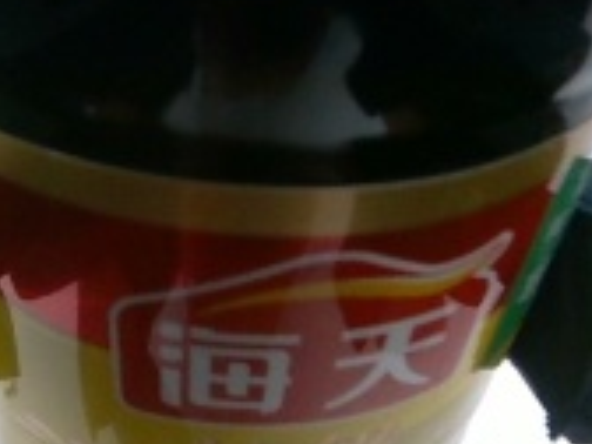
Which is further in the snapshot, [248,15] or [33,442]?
[33,442]

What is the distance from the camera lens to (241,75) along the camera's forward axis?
0.158ft

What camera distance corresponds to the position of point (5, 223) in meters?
0.059

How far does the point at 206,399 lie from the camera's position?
0.222ft

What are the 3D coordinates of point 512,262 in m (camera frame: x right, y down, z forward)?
(0.018, 0.003, 0.070)

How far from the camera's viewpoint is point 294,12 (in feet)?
0.150

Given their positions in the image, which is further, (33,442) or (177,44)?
(33,442)

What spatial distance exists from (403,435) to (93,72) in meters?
0.048

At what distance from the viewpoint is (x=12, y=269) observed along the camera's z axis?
6.2 centimetres

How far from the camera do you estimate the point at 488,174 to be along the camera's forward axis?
0.194 feet

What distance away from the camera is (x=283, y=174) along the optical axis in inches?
2.11

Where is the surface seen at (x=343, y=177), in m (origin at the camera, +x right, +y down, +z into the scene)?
(0.003, -0.003, 0.055)

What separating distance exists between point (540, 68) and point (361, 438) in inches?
1.53

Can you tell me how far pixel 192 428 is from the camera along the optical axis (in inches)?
2.76

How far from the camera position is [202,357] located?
2.53 inches

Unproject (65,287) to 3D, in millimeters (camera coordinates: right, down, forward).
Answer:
(-19, 5, 61)

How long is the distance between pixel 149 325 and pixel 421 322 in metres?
0.023
